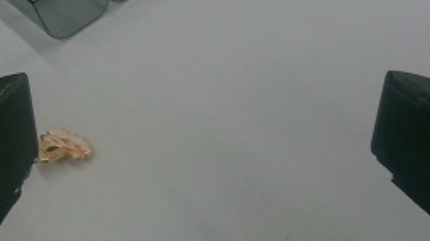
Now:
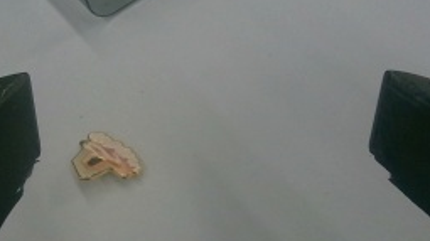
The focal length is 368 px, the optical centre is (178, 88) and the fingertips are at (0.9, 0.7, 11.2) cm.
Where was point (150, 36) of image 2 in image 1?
[101, 51]
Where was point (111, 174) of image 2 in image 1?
[66, 157]
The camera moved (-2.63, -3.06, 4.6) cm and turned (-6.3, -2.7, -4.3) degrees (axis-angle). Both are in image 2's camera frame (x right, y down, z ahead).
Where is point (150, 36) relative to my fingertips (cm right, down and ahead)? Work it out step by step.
Match in image 1: (101, 51)
Lens distortion: small
With the camera's turn undone = (101, 51) rotated by (6.3, 2.7, 4.3) degrees = (122, 5)
Disparity in y = 5 - 36 = -31 px
Pixels from centre = 5 - 88 = -83 px
Depth = (focal length * move down - pixels from centre * move ahead) / disparity = (368 * (-3.06) - (-83) * 4.6) / (-31) = (-1126.08 - (-381.8)) / (-31) = -744.28 / (-31) = 24.0 cm
Right of the camera = (x - centre x) * depth / focal length = (150 - 178) * 24.0 / 368 = -1.8 cm
Down from the camera = (y - centre y) * depth / focal length = (36 - 88) * 24.0 / 368 = -3.4 cm
From the fingertips = (right, down, depth) - fingertips = (-1.8, -3.4, 24.0) - (0.9, 0.7, 11.2) = (-2.7, -4.1, 12.8) cm
Is that point where the fingertips would close? no
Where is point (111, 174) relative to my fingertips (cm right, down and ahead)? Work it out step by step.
Match in image 1: (66, 157)
Lens distortion: small
With the camera's turn undone = (66, 157) rotated by (6.3, 2.7, 4.3) degrees = (83, 108)
Disparity in y = 108 - 174 = -66 px
Pixels from centre = 108 - 88 = 20 px
Depth = (focal length * move down - pixels from centre * move ahead) / disparity = (368 * (-3.06) - 20 * 4.6) / (-66) = (-1126.08 - 92) / (-66) = -1218.08 / (-66) = 18.5 cm
Right of the camera = (x - centre x) * depth / focal length = (111 - 178) * 18.5 / 368 = -3.4 cm
Down from the camera = (y - centre y) * depth / focal length = (174 - 88) * 18.5 / 368 = 4.3 cm
From the fingertips = (right, down, depth) - fingertips = (-3.4, 4.3, 18.5) - (0.9, 0.7, 11.2) = (-4.3, 3.6, 7.3) cm
Is that point where the fingertips would close? no
